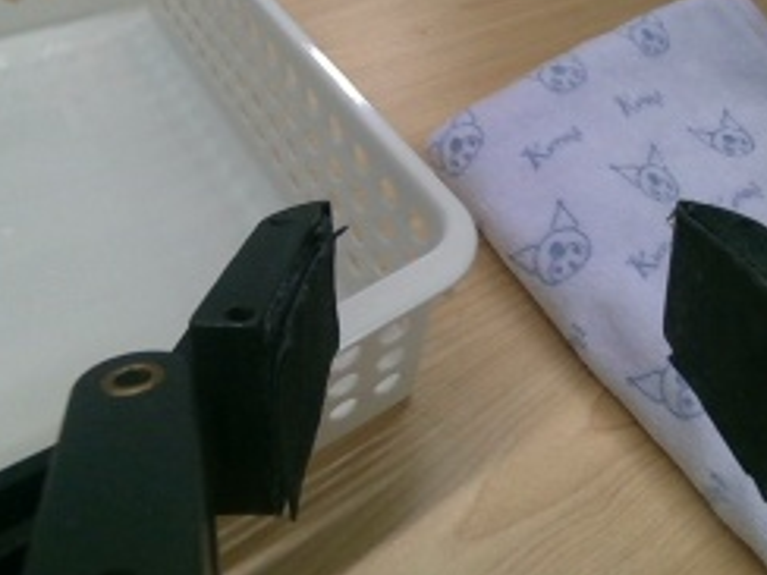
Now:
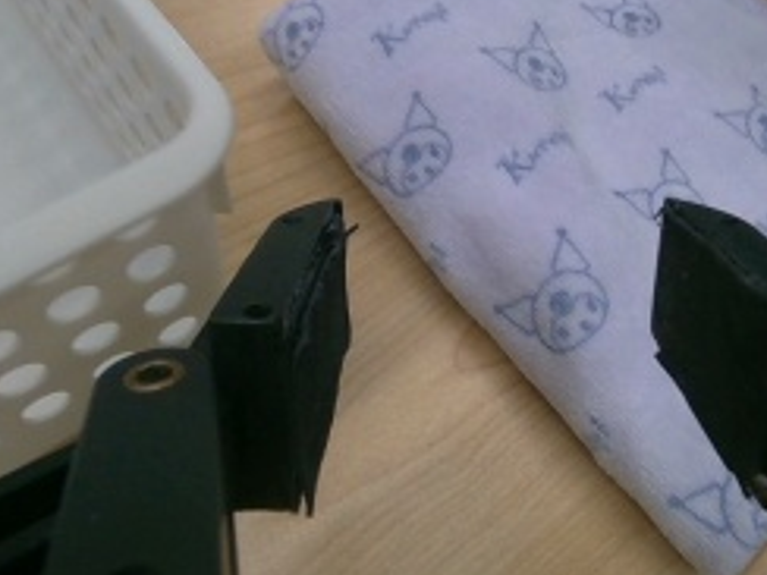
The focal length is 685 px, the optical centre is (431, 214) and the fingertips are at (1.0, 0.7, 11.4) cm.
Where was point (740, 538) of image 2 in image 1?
out of view
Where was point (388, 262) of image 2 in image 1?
[531, 337]
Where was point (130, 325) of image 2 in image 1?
[362, 401]
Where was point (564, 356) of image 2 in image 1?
[688, 421]
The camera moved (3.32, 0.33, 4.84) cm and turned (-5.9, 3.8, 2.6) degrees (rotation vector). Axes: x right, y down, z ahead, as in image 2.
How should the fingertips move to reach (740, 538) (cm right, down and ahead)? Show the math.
In image 1: out of view, so can't triangulate
Depth ≈ 14.7 cm
Right of the camera = (x − centre x) × depth / focal length = (740 − 431) × 14.7 / 685 = 6.6 cm
Down from the camera = (y − centre y) × depth / focal length = (538 − 214) × 14.7 / 685 = 7.0 cm
Offset = (right, down, depth) − fingertips = (6.6, 7.0, 14.7) − (1.0, 0.7, 11.4) = (5.6, 6.3, 3.3) cm
Is that point where the fingertips would close? no
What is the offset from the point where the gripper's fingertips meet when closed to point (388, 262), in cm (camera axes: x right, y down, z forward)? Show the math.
In image 1: (531, 337)
Lens distortion: small
Corrected for the turn = (531, 337) rotated by (5.9, -3.8, -2.6) degrees = (488, 261)
Parallax in x = 488 − 388 = 100 px
Pixels from centre = 488 − 431 = 57 px
Depth = (focal length × move right − pixels from centre × move ahead) / parallax = (685 × 3.32 − 57 × 4.84) / 100 = (2274.2 − 275.88) / 100 = 1998.32 / 100 = 20.0 cm
Right of the camera = (x − centre x) × depth / focal length = (388 − 431) × 20.0 / 685 = -1.3 cm
Down from the camera = (y − centre y) × depth / focal length = (262 − 214) × 20.0 / 685 = 1.4 cm
Offset = (right, down, depth) − fingertips = (-1.3, 1.4, 20.0) − (1.0, 0.7, 11.4) = (-2.3, 0.7, 8.6) cm
Is that point where the fingertips would close? no
